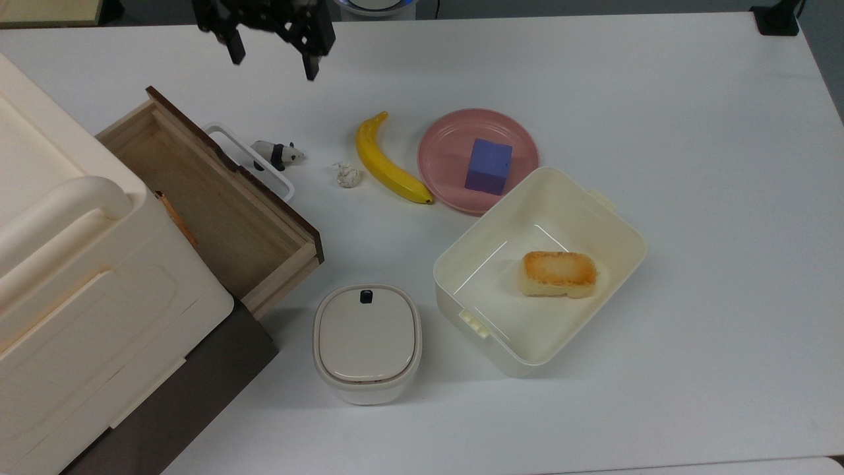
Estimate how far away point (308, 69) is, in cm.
65.8
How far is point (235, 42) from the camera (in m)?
0.670
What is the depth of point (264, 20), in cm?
60.2
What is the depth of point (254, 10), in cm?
60.4
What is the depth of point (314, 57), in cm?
64.6
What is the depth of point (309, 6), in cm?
58.4
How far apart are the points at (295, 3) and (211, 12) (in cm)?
12.1
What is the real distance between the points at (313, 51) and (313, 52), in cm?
0.1
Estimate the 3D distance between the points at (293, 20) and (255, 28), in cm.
4.1
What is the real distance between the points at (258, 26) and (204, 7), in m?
0.060
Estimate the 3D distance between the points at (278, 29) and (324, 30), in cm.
4.7
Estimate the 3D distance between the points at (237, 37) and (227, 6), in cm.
6.2
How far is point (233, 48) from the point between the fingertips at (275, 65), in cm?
4.9
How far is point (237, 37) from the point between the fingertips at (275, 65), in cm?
5.0
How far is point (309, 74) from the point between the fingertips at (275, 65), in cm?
5.1
